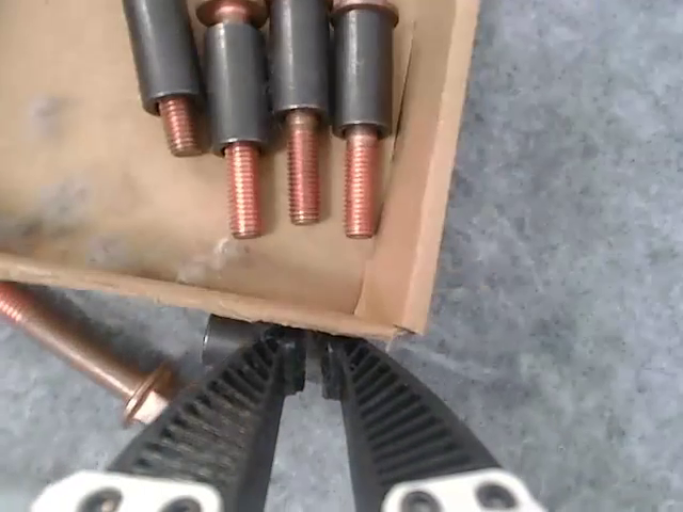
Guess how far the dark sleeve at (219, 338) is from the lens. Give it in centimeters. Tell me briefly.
The distance between the lens and the dark sleeve at (219, 338) is 13.0 cm.
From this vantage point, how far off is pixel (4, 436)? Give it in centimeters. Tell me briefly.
Measured from the camera, pixel (4, 436) is 13.5 cm away.
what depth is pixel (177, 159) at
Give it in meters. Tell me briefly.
Pixel (177, 159) has a depth from the camera of 0.149 m.
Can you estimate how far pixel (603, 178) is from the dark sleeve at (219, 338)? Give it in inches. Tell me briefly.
The estimated distance from pixel (603, 178) to the dark sleeve at (219, 338) is 5.5 in.
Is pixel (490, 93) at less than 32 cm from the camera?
Yes.
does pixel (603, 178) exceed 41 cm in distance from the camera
No.
